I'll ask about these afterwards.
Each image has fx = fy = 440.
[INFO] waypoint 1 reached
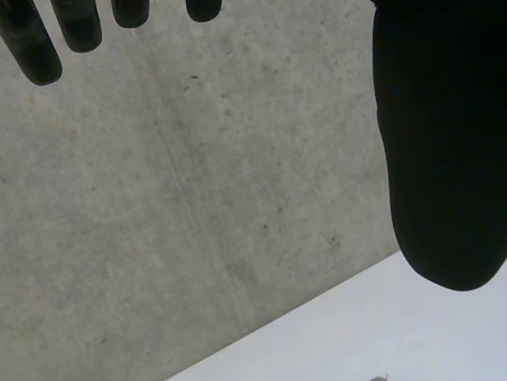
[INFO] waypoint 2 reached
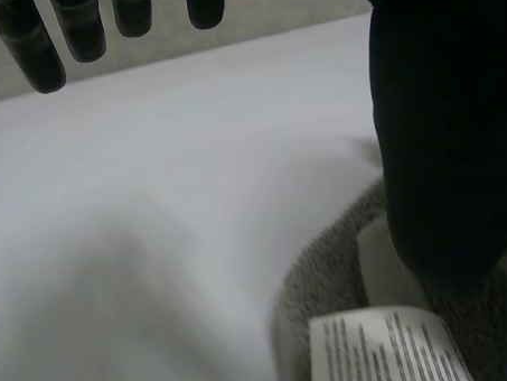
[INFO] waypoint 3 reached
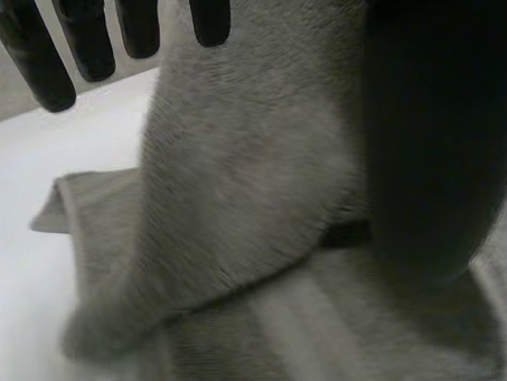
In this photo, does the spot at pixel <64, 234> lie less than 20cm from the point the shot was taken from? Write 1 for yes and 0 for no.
0
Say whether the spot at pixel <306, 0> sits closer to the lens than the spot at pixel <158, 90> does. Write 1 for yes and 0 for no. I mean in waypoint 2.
0
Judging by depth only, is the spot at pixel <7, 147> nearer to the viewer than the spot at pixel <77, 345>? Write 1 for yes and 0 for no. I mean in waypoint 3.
0
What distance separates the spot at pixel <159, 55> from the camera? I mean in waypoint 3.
81.8cm
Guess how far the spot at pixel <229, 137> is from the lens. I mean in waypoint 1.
72.6cm
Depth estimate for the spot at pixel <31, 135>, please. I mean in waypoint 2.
49.4cm
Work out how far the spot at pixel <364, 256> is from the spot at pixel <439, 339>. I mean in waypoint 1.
29.6cm
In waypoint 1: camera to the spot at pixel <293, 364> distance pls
59.8cm
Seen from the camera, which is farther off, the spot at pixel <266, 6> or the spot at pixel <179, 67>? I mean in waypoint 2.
the spot at pixel <266, 6>
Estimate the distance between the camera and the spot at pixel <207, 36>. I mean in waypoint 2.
71.5cm
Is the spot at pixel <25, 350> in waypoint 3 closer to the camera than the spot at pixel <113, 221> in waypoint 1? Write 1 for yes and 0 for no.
1
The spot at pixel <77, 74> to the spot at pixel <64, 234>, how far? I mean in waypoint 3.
49.3cm
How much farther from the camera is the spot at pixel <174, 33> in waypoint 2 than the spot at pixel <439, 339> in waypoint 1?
14.5cm
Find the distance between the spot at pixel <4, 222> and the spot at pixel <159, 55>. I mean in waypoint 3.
53.0cm
